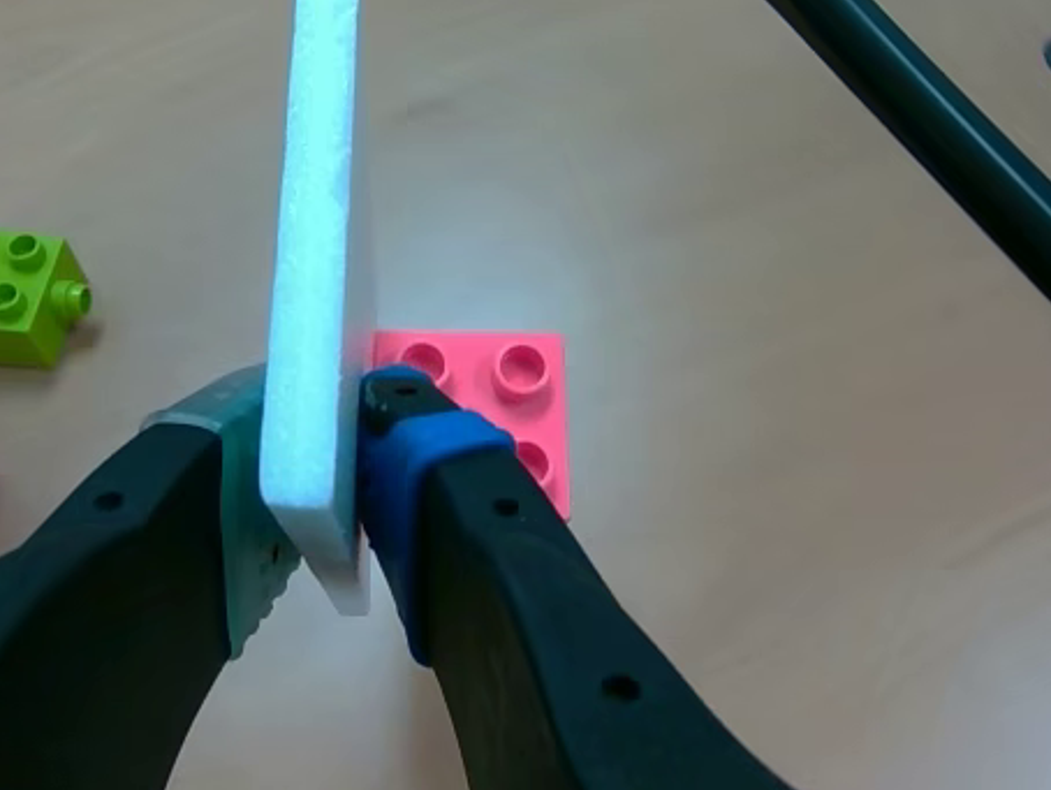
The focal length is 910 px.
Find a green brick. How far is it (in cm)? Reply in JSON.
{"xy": [8, 290], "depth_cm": 24.0}
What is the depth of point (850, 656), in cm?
20.1
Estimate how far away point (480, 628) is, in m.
0.082
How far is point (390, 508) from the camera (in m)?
0.104
